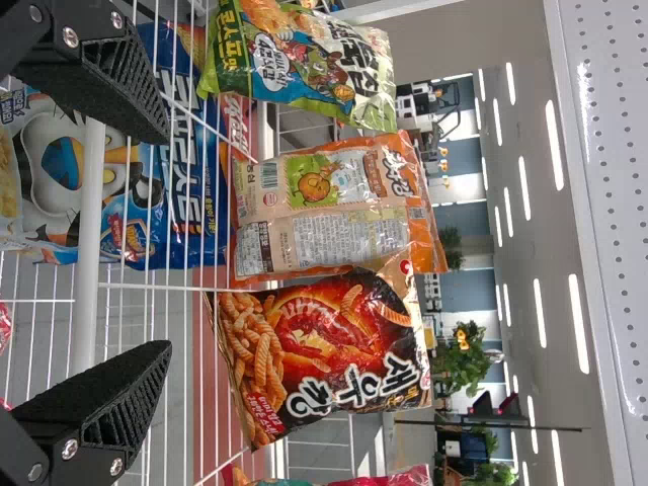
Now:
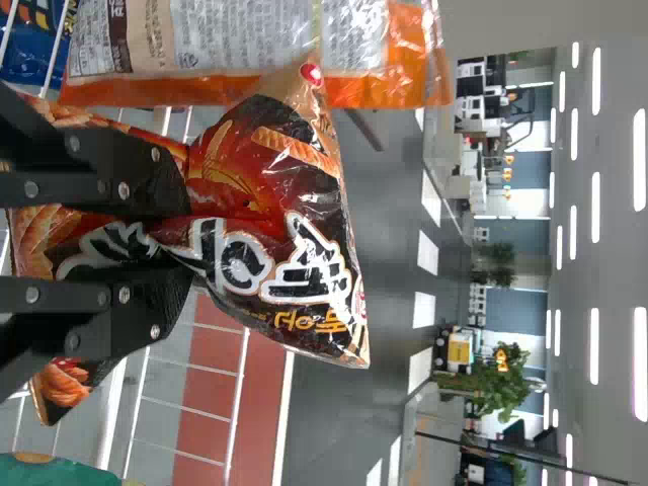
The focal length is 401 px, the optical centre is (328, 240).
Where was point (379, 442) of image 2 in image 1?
[364, 437]
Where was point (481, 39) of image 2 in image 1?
[410, 67]
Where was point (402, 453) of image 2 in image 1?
[385, 442]
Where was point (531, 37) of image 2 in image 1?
[452, 63]
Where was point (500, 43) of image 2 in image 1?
[427, 69]
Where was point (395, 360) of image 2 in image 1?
hidden
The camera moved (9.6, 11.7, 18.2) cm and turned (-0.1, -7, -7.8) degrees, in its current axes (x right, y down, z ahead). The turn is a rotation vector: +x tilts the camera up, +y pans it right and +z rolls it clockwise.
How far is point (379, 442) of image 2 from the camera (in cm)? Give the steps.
Match in image 1: (364, 437)
Lens distortion: small
Without the rotation = (364, 437) rotated by (0.1, 7, 7.8) degrees = (386, 445)
Disparity in x = 386 - 379 = 7 px, too small to triangulate
Estimated depth ≈ 411.3 cm
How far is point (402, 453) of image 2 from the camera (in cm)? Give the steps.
Match in image 1: (385, 442)
Lens distortion: small
Without the rotation = (385, 442) rotated by (0.1, 7, 7.8) degrees = (407, 455)
Disparity in x = 407 - 402 = 5 px, too small to triangulate
Estimated depth ≈ 491.1 cm
